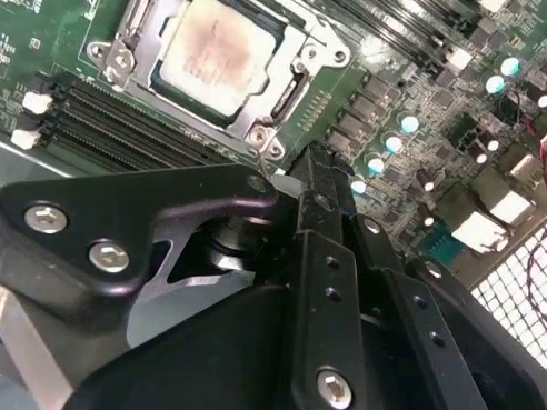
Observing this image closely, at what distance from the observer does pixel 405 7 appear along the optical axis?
0.183 metres

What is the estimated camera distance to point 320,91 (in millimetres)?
206

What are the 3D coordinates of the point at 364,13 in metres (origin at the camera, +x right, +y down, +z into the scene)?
(0.039, -0.082, 0.185)

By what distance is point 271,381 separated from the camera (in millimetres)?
68

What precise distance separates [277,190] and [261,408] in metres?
0.066

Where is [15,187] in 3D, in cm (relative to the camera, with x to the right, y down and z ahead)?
(-4.2, -0.3, 7.3)

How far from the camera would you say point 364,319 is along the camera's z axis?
0.302ft

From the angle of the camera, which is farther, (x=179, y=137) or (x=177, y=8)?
(x=179, y=137)

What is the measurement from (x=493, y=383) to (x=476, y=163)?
0.505ft

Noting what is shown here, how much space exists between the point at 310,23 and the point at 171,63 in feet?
0.207

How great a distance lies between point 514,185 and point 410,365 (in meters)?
0.164

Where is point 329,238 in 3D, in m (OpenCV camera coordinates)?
(0.013, 0.008, 0.105)

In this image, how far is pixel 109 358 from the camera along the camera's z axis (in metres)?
0.067

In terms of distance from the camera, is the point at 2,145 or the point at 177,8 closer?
the point at 177,8

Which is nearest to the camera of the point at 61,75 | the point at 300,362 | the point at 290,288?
the point at 300,362

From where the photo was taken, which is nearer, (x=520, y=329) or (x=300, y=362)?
(x=300, y=362)

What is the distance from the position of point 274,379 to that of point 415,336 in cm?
2.9

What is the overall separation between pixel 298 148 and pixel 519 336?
0.131m

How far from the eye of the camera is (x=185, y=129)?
219 millimetres

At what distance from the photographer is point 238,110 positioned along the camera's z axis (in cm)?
20.7

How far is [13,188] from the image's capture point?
0.073m

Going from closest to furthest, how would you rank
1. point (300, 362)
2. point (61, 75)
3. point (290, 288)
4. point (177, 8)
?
point (300, 362) < point (290, 288) < point (177, 8) < point (61, 75)

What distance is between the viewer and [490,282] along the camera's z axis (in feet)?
0.697
